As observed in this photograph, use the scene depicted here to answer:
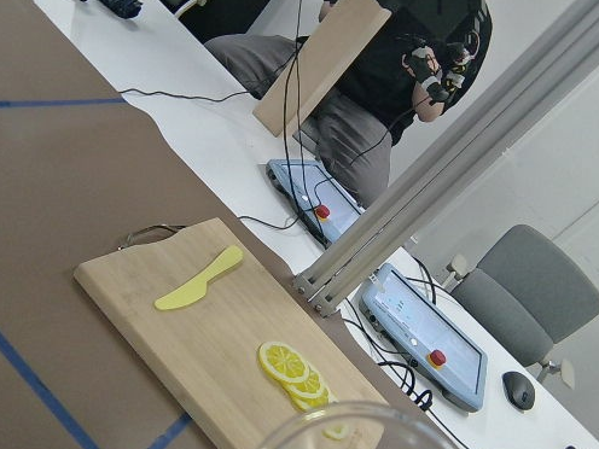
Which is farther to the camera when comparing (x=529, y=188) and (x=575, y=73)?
(x=529, y=188)

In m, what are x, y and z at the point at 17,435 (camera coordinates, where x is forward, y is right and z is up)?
(0.394, -0.199, -0.149)

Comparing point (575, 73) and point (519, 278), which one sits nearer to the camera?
point (575, 73)

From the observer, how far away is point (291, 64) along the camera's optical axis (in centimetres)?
134.3

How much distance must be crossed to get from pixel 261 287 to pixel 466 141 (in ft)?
0.96

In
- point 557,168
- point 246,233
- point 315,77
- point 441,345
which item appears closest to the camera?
point 246,233

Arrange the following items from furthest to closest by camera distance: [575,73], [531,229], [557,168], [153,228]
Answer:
[557,168] → [531,229] → [153,228] → [575,73]

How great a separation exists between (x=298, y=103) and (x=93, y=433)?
41.23 inches

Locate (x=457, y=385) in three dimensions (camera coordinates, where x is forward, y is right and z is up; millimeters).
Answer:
(1026, 290, -297)

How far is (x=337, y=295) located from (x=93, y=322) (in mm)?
321

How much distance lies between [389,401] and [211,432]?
29.1cm

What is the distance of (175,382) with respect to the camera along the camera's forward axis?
0.50 metres

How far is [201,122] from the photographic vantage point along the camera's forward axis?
1189 millimetres

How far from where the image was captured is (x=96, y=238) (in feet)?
1.91

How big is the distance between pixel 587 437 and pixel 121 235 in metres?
1.24

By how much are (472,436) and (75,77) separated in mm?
877

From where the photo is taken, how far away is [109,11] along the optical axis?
1.28 metres

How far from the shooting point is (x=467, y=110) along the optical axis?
0.62m

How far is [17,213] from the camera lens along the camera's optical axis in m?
0.54

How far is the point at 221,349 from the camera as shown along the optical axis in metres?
0.56

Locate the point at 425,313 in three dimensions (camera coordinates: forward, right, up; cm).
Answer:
(116.6, 26.4, -18.6)

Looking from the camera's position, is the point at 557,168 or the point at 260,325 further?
the point at 557,168

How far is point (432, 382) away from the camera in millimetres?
1030
